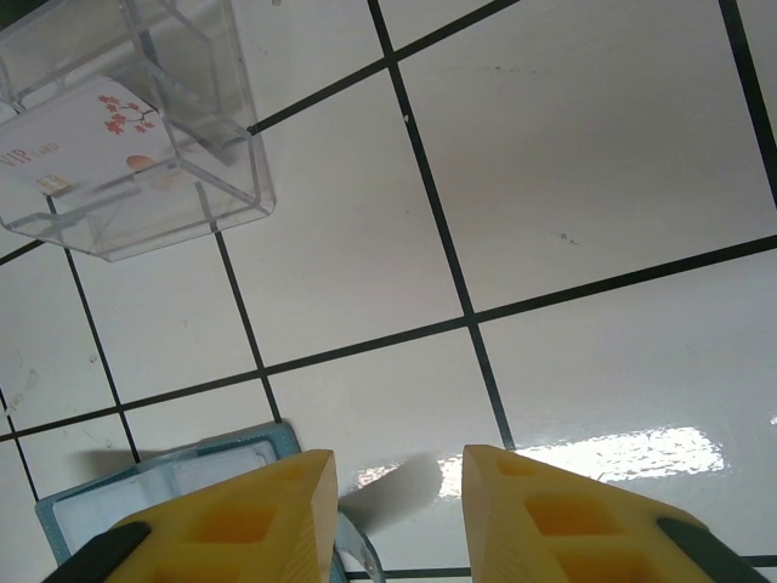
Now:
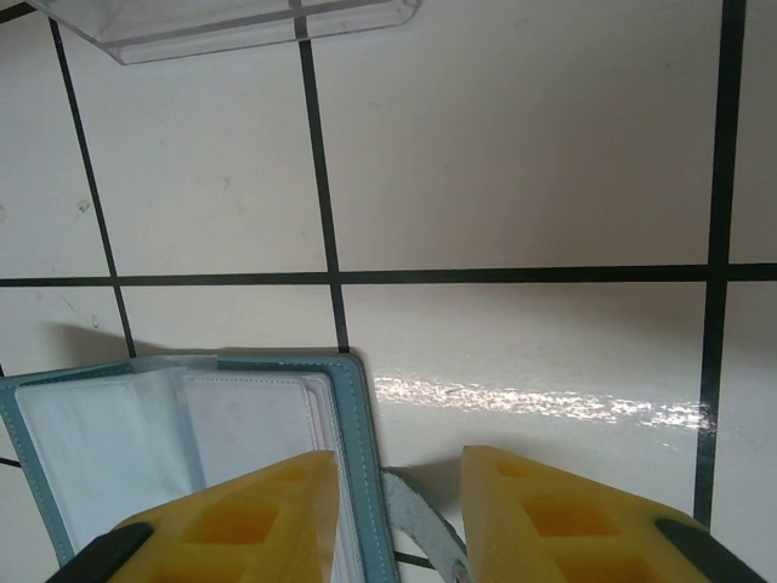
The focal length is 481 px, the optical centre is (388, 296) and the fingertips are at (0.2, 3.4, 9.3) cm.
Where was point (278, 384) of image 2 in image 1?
[238, 455]
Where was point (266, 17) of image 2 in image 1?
[193, 224]
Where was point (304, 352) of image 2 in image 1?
[253, 429]
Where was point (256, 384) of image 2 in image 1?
[223, 459]
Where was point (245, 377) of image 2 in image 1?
[216, 456]
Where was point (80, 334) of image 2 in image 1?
[98, 455]
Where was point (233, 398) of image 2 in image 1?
[210, 474]
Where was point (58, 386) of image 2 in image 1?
[84, 495]
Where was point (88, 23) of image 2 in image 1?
[84, 243]
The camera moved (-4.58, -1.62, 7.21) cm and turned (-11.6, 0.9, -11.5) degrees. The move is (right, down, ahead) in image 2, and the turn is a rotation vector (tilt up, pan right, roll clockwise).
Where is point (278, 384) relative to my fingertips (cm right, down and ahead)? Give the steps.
Same point in image 1: (238, 455)
Lens distortion: small
Without the rotation = (238, 455) rotated by (11.6, -0.9, 11.5) degrees = (217, 321)
Disparity in y = 321 - 384 = -63 px
Pixels from centre = 321 - 296 = 25 px
Depth = (focal length × move down - pixels from centre × move ahead) / disparity = (481 × (-1.62) - 25 × 7.21) / (-63) = (-779.22 - 180.25) / (-63) = -959.47 / (-63) = 15.2 cm
Right of the camera = (x - centre x) × depth / focal length = (278 - 388) × 15.2 / 481 = -3.5 cm
Down from the camera = (y - centre y) × depth / focal length = (384 - 296) × 15.2 / 481 = 2.8 cm
From the fingertips = (right, down, depth) - fingertips = (-3.5, 2.8, 15.2) - (0.2, 3.4, 9.3) = (-3.7, -0.6, 5.9) cm
Is that point where the fingertips would close? no
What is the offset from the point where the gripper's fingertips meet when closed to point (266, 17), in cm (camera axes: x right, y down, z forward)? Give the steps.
Same point in image 1: (193, 224)
Lens distortion: small
Without the rotation = (193, 224) rotated by (11.6, -0.9, 11.5) degrees = (201, 78)
Disparity in x = 201 - 266 = -65 px
Pixels from centre = 201 - 388 = -187 px
Depth = (focal length × move right - pixels from centre × move ahead) / disparity = (481 × (-4.58) - (-187) × 7.21) / (-65) = (-2202.98 - (-1348.27)) / (-65) = -854.71 / (-65) = 13.1 cm
Right of the camera = (x - centre x) × depth / focal length = (266 - 388) × 13.1 / 481 = -3.3 cm
Down from the camera = (y - centre y) × depth / focal length = (17 - 296) × 13.1 / 481 = -7.6 cm
From the fingertips = (right, down, depth) - fingertips = (-3.3, -7.6, 13.1) - (0.2, 3.4, 9.3) = (-3.5, -11.0, 3.8) cm
Is that point where the fingertips would close? no
